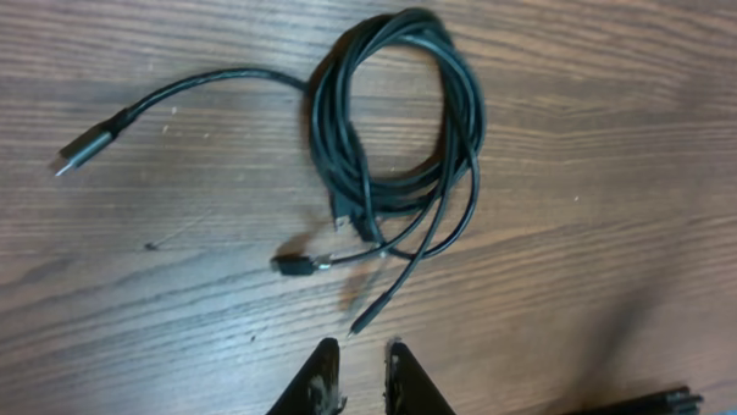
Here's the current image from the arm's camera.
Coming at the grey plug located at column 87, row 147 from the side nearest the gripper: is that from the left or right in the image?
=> right
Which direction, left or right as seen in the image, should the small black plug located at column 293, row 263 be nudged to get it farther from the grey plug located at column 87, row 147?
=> right
